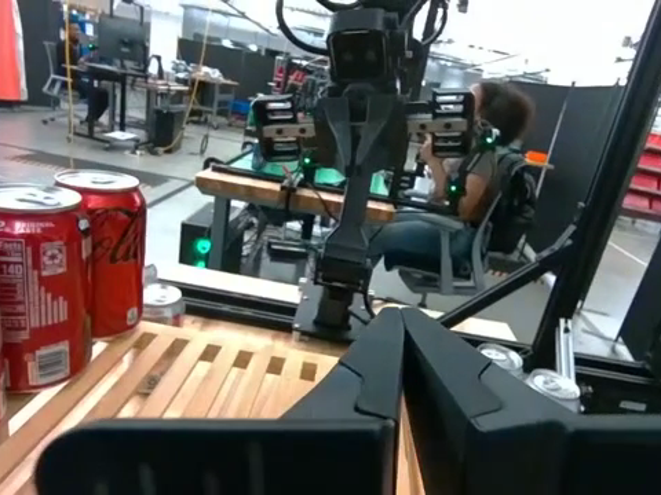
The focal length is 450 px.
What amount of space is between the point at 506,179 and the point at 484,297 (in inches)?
52.75

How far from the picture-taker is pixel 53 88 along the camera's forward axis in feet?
16.579

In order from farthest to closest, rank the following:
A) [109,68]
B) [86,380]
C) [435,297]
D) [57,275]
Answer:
1. [109,68]
2. [435,297]
3. [86,380]
4. [57,275]

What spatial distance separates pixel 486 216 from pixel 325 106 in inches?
68.67

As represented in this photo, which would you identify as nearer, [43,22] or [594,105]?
[594,105]

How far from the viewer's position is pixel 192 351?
1.222 ft

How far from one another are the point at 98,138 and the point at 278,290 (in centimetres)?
488.3

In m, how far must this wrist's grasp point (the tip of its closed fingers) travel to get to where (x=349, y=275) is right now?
0.597

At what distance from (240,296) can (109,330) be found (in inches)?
17.73

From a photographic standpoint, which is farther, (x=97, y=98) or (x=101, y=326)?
(x=97, y=98)

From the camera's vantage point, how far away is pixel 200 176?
169.7 centimetres

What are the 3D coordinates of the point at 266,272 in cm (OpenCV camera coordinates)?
(-37.5, 15.3, 270.2)

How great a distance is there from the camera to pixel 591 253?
0.673 m

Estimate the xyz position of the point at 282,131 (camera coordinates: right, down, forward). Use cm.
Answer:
(-4.1, -10.2, 39.5)

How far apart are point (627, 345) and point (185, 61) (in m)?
4.943

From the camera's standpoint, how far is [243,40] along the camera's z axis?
4.951 m

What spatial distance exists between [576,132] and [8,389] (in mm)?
3922

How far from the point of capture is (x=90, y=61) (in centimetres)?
480.3

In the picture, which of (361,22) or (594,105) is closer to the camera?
(361,22)

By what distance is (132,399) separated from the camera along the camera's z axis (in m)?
0.310

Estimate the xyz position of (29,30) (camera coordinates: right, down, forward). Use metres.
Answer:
(-3.099, -2.244, 4.825)

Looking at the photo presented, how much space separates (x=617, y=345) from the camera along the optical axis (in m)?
2.565

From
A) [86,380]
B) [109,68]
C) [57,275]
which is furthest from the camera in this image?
[109,68]

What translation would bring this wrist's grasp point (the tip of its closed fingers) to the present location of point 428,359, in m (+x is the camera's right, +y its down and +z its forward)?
(-0.001, 0.000, -0.032)

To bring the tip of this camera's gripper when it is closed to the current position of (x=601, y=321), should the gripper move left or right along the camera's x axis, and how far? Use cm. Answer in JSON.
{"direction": "right", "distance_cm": 176.9}

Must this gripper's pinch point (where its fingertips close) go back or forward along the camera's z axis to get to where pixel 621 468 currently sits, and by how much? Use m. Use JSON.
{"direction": "back", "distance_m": 0.074}

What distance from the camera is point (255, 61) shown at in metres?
5.000
